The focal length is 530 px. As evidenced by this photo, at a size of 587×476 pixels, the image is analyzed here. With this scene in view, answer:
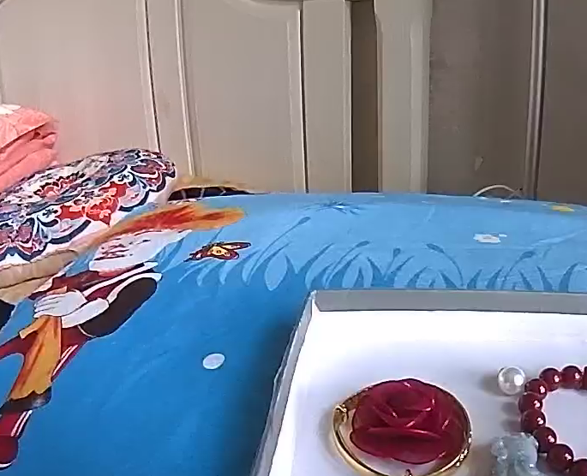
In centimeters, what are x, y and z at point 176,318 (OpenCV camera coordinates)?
(-7.7, 4.9, 33.7)

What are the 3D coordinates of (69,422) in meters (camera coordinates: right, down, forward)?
(-0.124, 0.090, 0.255)

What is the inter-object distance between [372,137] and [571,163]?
1.052ft

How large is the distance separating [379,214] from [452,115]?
44.6 cm

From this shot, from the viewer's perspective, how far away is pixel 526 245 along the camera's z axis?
15.47 inches

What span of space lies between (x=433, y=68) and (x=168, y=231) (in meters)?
0.543

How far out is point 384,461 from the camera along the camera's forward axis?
0.199 metres

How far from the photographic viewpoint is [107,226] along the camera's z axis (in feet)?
2.163

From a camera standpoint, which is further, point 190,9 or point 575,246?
point 190,9

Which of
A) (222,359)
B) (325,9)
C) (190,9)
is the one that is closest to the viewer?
(222,359)

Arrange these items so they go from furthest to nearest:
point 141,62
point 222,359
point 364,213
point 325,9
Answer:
point 141,62
point 325,9
point 364,213
point 222,359

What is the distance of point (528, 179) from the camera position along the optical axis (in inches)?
28.25

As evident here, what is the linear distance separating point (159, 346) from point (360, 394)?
13.7 centimetres

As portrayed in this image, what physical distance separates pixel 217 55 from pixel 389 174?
0.380 meters

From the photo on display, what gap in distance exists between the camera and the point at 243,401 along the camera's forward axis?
25.5 cm

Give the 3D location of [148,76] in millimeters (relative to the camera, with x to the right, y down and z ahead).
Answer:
(-290, -328, 993)

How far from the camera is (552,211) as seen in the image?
0.449 m

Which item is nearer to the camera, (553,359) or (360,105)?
(553,359)

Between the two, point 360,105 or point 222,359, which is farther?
point 360,105

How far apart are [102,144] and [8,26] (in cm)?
46.1

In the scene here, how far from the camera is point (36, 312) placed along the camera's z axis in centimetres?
36.4

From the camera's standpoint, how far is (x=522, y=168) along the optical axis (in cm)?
73.0

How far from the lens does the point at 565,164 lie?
756 millimetres
